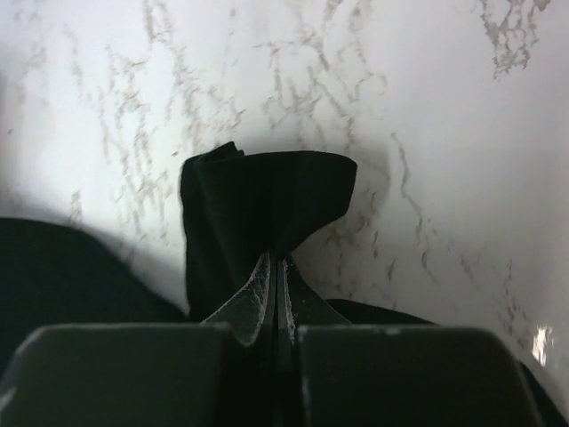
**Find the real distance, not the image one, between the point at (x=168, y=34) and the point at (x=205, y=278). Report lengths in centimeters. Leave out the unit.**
17

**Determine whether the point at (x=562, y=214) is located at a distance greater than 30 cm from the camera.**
nope

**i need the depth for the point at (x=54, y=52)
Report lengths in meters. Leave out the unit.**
0.32

